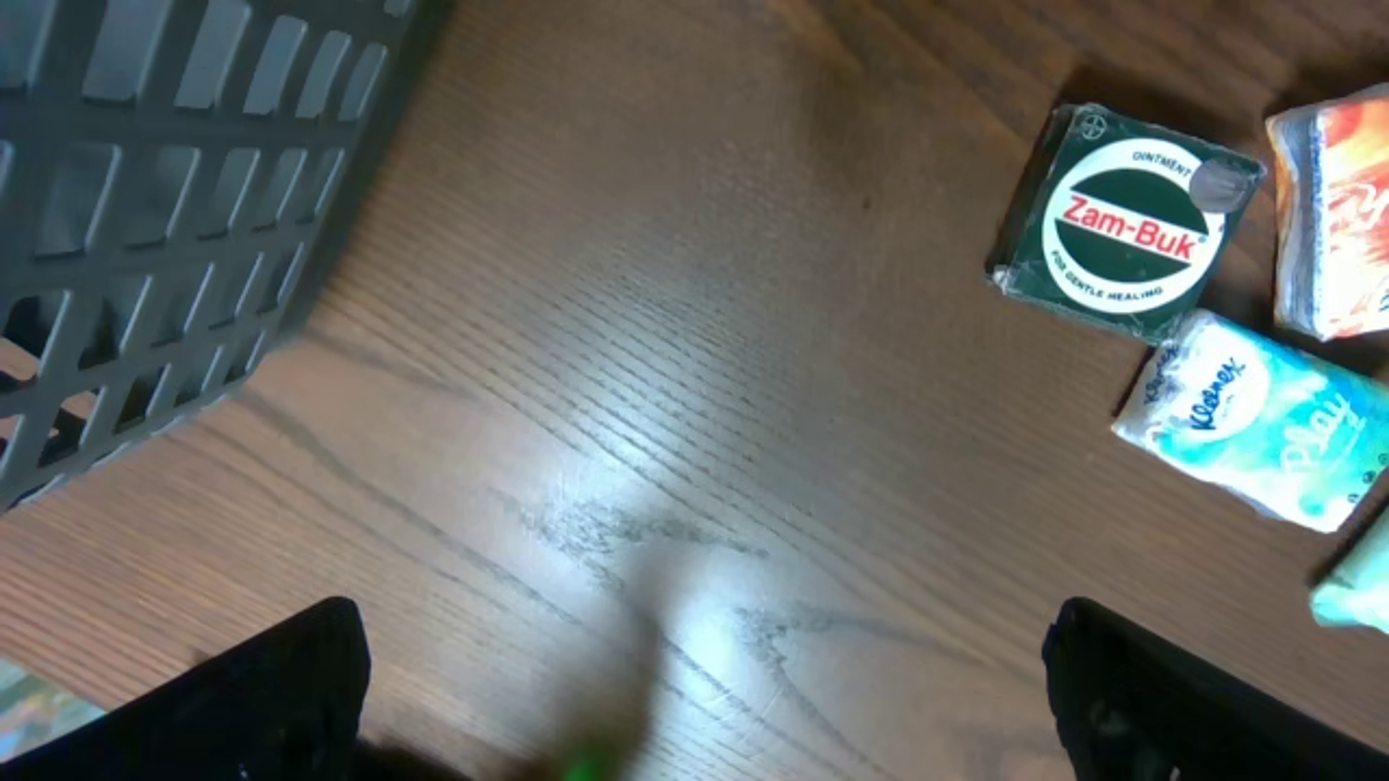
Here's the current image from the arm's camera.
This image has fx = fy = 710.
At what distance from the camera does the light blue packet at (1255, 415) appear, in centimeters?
about 23.3 cm
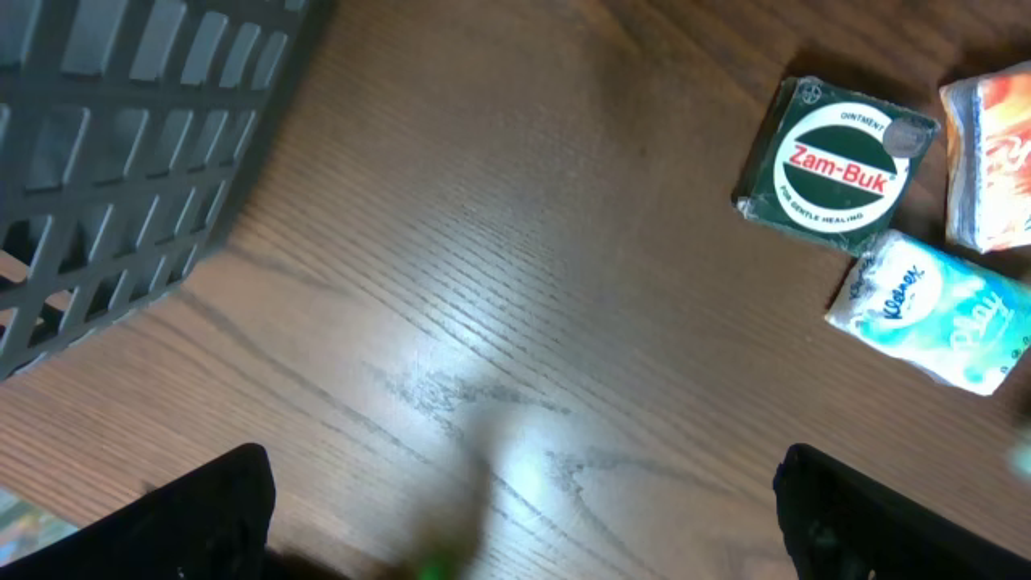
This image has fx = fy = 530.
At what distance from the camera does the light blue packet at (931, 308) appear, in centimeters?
about 23.3 cm
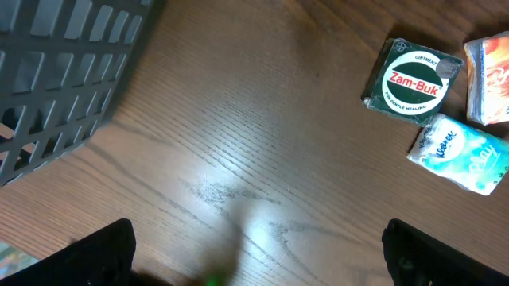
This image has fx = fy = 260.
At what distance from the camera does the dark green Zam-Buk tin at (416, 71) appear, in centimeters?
about 22.6 cm
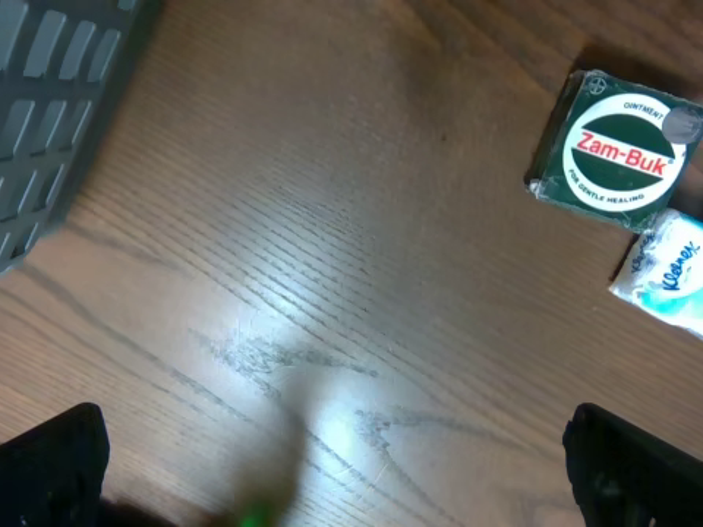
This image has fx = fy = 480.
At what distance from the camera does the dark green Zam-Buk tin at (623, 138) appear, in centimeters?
about 22.6 cm
